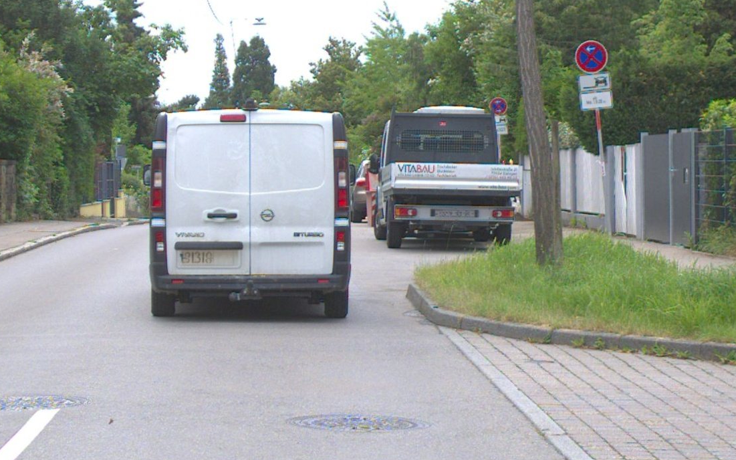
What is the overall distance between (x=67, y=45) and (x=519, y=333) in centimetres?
4061

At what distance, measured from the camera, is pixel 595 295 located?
18824 millimetres

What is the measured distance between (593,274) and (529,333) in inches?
45.1

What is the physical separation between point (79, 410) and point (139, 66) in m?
55.5

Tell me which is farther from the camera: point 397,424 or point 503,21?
point 503,21

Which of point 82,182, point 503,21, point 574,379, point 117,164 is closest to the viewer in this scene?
point 574,379

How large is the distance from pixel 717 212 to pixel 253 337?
48.7ft

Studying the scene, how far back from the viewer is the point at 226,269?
2015 cm

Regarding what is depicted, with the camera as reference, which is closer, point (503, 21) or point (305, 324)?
point (305, 324)

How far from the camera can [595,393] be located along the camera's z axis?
14666 mm

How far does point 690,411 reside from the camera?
13.8 metres

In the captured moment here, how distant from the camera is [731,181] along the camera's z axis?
30904mm

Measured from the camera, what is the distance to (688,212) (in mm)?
34013

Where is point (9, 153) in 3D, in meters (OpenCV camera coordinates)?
(-8.34, -1.77, 53.00)

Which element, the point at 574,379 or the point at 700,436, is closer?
the point at 700,436

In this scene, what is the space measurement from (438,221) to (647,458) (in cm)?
2534

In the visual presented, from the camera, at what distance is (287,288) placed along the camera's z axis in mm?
20163

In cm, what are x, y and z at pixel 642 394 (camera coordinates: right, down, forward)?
(176, 105, 1476)

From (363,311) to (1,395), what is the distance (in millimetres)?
7126

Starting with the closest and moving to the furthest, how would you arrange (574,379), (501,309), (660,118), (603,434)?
(603,434) → (574,379) → (501,309) → (660,118)

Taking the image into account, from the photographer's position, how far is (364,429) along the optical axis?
506 inches

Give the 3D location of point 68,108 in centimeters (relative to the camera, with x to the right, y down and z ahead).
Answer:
(-751, -303, 5729)

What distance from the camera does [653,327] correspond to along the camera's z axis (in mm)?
17959
